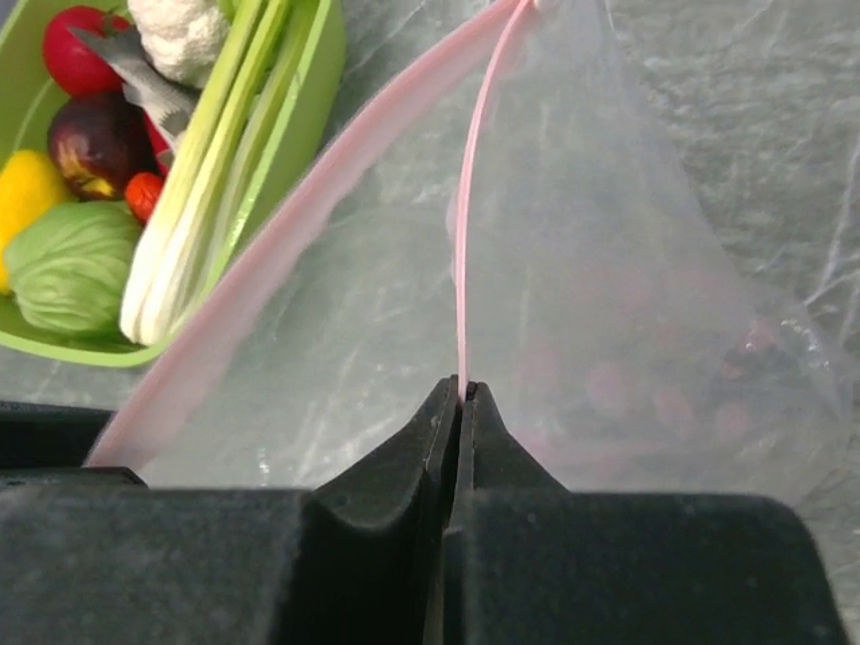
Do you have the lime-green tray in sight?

yes

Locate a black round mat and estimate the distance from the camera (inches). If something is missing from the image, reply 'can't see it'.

can't see it

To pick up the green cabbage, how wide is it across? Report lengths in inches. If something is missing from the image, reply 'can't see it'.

3.3 inches

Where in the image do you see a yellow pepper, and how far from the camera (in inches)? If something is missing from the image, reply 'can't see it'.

(6, 202), 17.6 inches

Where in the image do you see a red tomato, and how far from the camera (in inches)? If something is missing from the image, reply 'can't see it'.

(77, 47), 17.9 inches

